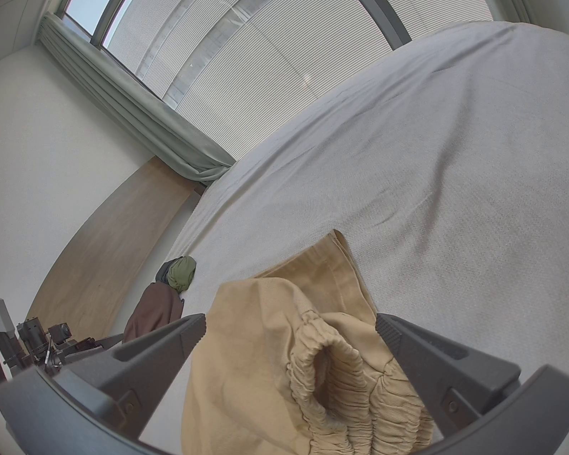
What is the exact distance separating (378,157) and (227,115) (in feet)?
3.913

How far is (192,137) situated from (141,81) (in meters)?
0.623

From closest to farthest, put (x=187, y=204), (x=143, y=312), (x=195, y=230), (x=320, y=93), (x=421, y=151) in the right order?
(x=421, y=151) → (x=143, y=312) → (x=195, y=230) → (x=320, y=93) → (x=187, y=204)

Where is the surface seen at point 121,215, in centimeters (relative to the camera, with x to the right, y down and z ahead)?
(-92.2, -6.0, 84.2)

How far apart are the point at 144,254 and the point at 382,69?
139.7 centimetres

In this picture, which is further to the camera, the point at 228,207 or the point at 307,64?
the point at 307,64

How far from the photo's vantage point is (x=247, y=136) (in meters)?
1.192

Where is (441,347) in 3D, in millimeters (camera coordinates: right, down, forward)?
(54, 43, 45)

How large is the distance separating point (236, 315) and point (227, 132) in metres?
1.294

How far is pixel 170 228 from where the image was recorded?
1109 millimetres

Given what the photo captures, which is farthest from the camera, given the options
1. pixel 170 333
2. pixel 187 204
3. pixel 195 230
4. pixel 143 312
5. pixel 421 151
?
pixel 187 204

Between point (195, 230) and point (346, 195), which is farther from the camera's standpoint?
point (195, 230)

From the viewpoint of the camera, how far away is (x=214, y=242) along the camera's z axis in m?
0.491

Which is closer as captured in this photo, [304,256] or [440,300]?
[440,300]

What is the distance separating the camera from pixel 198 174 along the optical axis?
1.217m

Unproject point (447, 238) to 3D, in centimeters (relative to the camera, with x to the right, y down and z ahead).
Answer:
(12.9, 1.0, 11.6)

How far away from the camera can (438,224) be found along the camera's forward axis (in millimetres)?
128

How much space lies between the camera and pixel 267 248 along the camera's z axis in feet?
0.956

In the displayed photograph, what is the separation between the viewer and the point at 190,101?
1022mm

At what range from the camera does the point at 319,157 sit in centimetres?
35.9

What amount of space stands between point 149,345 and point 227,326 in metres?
0.141

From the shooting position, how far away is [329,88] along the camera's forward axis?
3.027 feet

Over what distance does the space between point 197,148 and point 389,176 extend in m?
1.270
